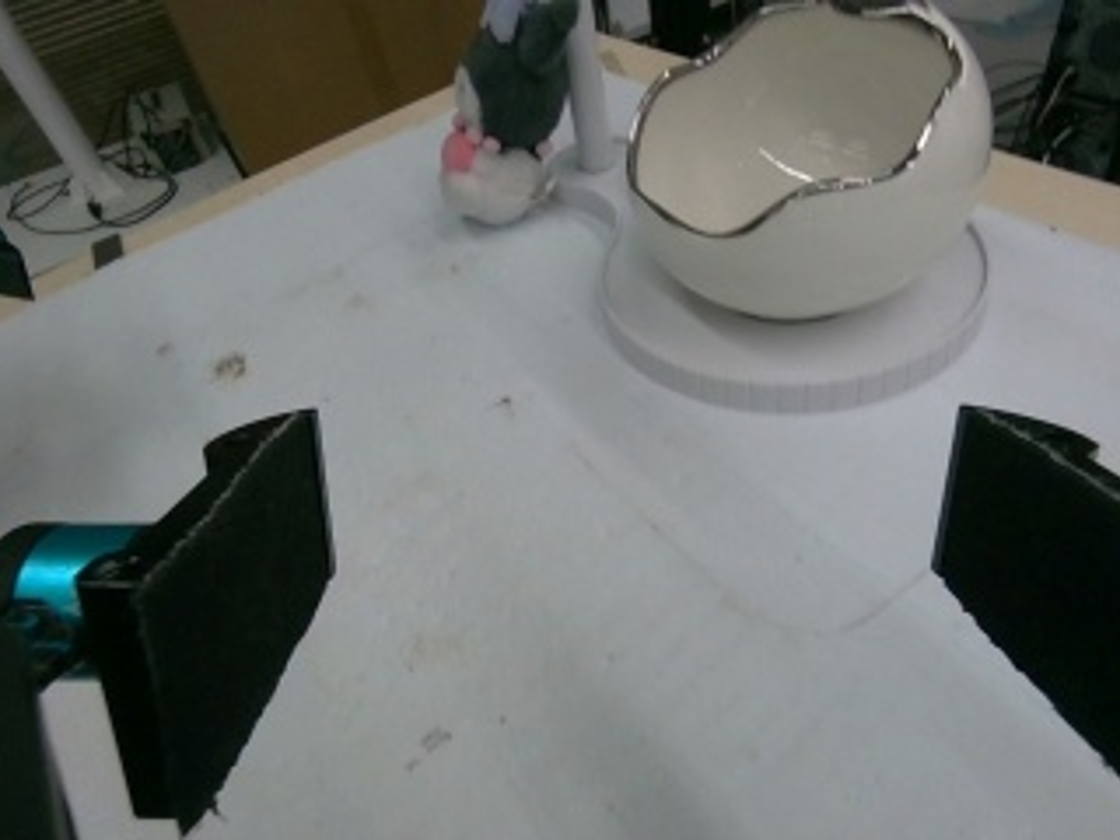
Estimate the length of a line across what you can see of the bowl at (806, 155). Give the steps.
Actual size ≈ 13.2 cm
Edges: (628, 159), (988, 159)
Size in the image = 988 − 628 = 360 px
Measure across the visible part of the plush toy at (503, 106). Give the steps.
Actual size ≈ 5.4 cm
Edges: (455, 97), (558, 117)
Size in the image = √((558 − 455)² + (117 − 97)²) = 105 px
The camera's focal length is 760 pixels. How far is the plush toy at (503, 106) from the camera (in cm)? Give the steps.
Depth = focal length × actual size ÷ size in the image = 760 × 5.4 ÷ 105 = 39.1 cm
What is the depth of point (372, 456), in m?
0.320
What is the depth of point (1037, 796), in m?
0.188
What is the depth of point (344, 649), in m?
0.256
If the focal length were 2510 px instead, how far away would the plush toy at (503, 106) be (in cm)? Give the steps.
Depth = focal length × actual size ÷ size in the image = 2510 × 5.4 ÷ 105 = 129.1 cm
